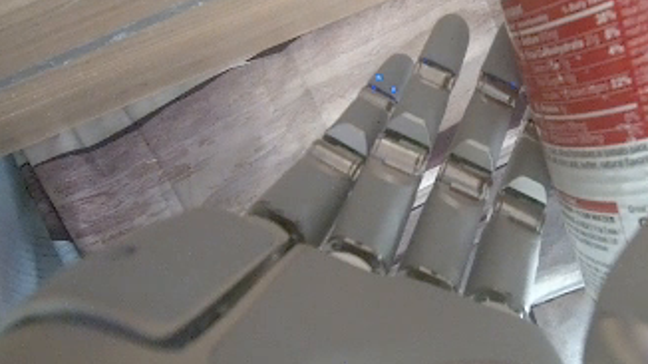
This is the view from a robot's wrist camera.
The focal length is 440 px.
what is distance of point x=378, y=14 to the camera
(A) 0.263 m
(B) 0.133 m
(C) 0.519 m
C
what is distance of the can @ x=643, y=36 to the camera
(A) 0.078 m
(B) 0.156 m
A
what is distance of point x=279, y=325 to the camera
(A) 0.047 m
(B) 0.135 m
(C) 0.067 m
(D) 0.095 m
C
